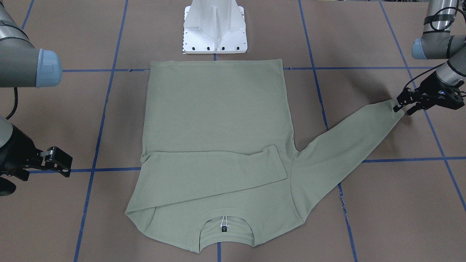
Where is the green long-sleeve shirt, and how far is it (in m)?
(223, 165), 0.833 m
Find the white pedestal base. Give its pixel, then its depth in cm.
(210, 26), 97.7 cm
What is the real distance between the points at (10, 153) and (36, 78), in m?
0.146
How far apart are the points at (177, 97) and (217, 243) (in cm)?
52.6
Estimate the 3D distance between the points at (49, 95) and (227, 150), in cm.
68.4
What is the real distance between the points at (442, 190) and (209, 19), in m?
1.010
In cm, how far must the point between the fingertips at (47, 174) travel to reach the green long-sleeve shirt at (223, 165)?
46.9
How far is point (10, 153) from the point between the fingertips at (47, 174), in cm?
15.7
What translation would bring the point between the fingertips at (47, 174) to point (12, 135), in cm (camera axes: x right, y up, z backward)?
3.3, 9.1, 12.8
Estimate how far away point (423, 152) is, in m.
0.888
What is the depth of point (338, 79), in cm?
100.8
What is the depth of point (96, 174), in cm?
80.7
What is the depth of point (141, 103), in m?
0.922
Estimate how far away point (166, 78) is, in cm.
96.8
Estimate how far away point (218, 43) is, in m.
1.028
